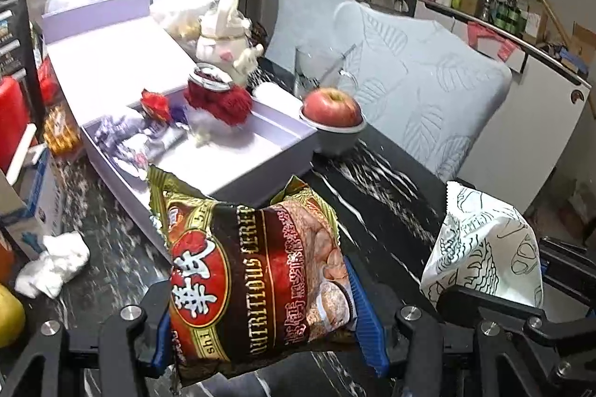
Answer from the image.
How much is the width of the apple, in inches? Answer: around 3.1 in
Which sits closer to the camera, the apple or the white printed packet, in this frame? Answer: the white printed packet
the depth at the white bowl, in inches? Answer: around 14.5 in
